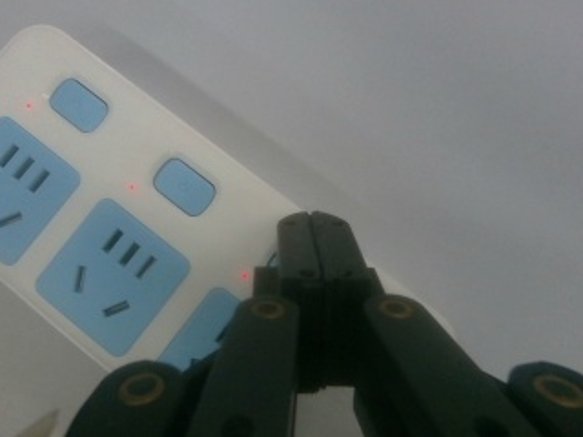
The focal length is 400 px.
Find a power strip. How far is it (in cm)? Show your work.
Position in the image: (99, 204)
Edges: (27, 300), (168, 111)
Apparent span = √((168 - 27)² + (300 - 111)²) = 236 px
True span ≈ 6.9 cm
Depth = focal length · true span / apparent span = 400 · 6.9 / 236 = 11.7 cm
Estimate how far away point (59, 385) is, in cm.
14.1
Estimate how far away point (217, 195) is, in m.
0.115
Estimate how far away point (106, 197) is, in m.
0.116
